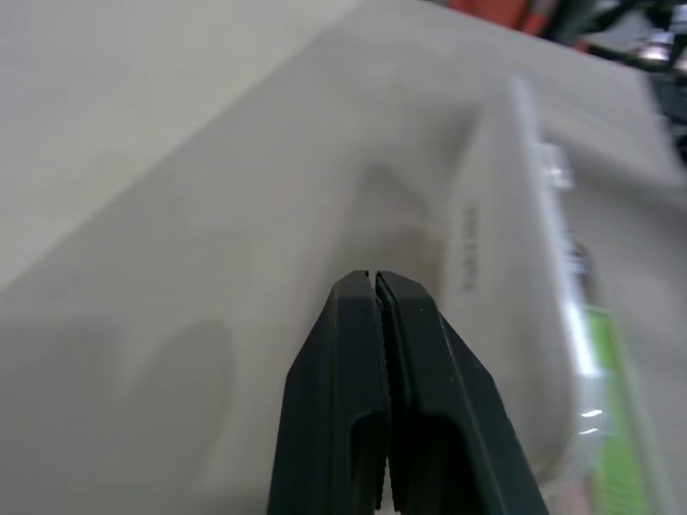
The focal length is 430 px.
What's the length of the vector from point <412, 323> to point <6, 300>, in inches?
Around 7.6in, point to point.
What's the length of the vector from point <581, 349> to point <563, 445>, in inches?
Around 0.9in, point to point.
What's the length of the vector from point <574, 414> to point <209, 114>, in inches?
Around 11.4in, point to point.
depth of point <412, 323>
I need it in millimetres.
Close to 71mm.
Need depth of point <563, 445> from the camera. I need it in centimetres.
About 8.5cm from the camera.
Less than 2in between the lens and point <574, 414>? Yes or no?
no
